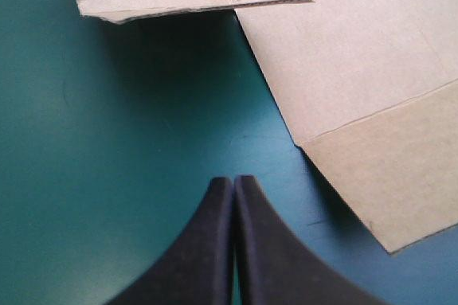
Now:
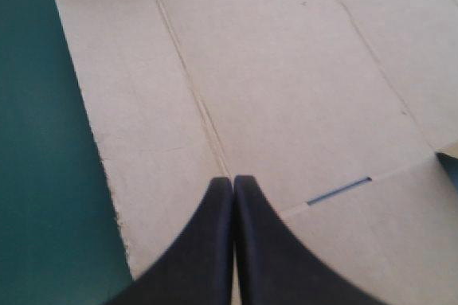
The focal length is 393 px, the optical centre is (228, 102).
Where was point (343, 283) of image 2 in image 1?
on the gripper
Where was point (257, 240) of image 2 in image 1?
on the gripper
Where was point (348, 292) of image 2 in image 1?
on the gripper
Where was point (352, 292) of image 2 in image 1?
on the gripper
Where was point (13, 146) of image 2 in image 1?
out of view
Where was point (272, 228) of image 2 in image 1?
on the gripper
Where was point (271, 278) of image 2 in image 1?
on the gripper
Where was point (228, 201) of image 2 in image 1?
on the gripper
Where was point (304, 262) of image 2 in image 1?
on the gripper
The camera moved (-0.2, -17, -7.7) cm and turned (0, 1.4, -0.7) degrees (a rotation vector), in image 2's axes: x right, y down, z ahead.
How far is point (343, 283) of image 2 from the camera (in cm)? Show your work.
Same point in image 1: it moves with the camera, so can't triangulate
Estimated depth ≈ 6.5 cm
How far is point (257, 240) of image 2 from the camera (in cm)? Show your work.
Same point in image 1: it moves with the camera, so can't triangulate
Estimated depth ≈ 8.1 cm
